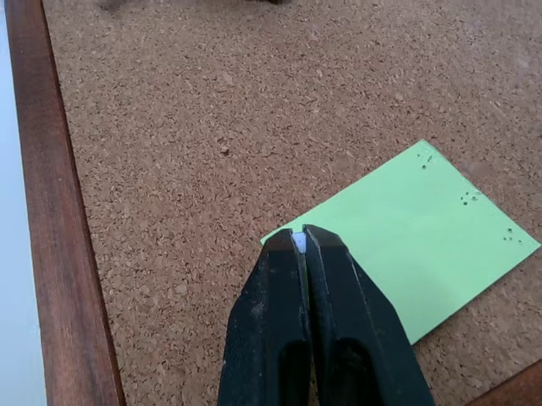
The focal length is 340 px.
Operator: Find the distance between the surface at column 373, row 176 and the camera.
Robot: 12.2 cm.
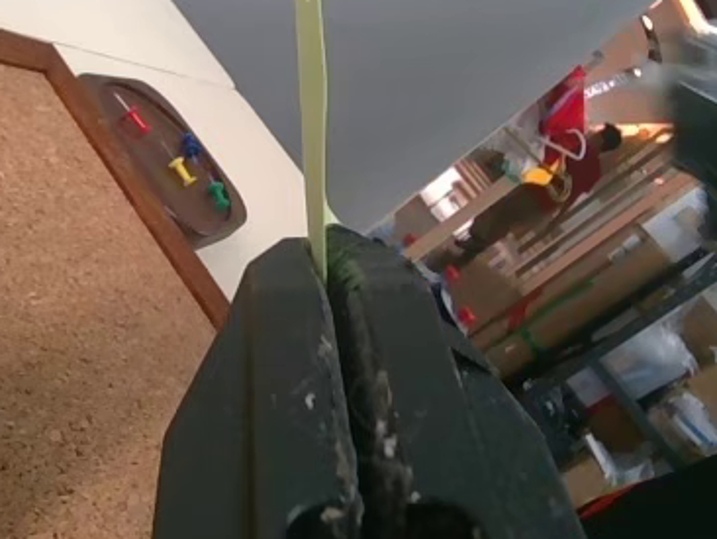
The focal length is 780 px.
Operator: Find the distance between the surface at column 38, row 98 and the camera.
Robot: 26.1 cm.
